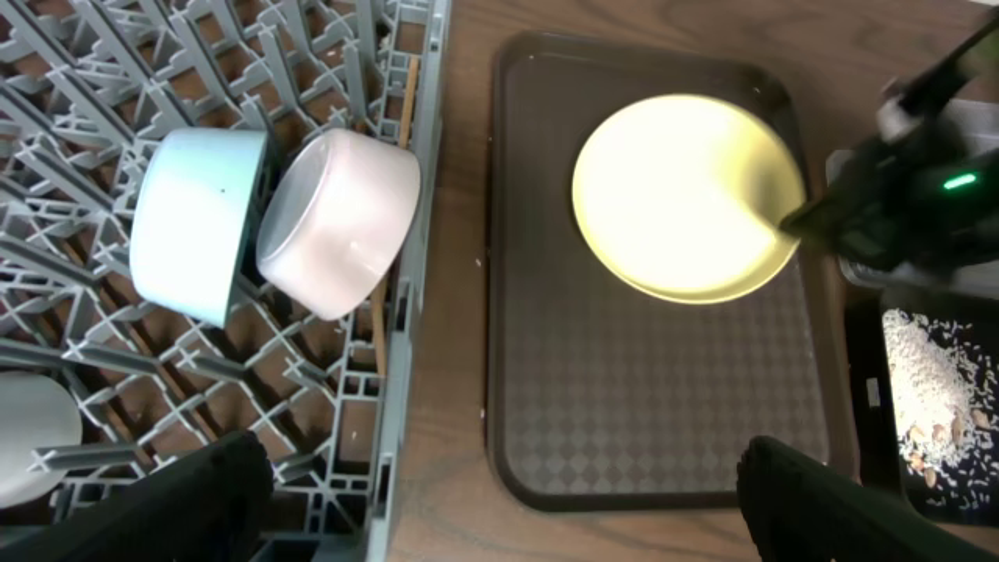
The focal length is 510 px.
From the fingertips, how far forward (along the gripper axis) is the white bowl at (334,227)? Along the gripper's pointing direction, the white bowl at (334,227) lies ahead of the fingertips by 17.8cm.
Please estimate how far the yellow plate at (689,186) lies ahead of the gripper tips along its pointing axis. The along-axis distance from the fingertips to the yellow plate at (689,186) works out to 37.5cm.
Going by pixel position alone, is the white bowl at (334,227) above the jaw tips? Yes.
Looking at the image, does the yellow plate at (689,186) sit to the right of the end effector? yes
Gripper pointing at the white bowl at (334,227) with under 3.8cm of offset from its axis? no
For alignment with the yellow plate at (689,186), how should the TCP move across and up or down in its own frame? The alignment correction needed for the yellow plate at (689,186) in the gripper's own frame is 16.6cm right and 5.1cm down.
